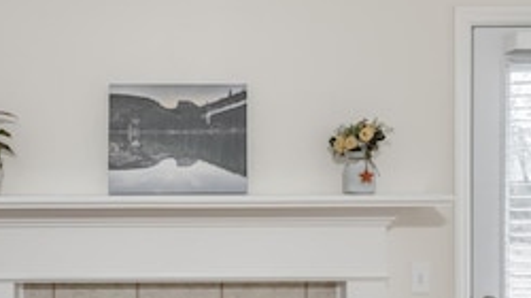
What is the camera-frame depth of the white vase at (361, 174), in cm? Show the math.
Edge pixels: (359, 154), (359, 195)
True size parallel to the image plane: about 15.0 cm
Size in the image = 195 - 154 = 41 px
Focal length: about 780 px
Distance = focal length * true size / size in the image = 780 * 15.0 / 41 = 285.4 cm
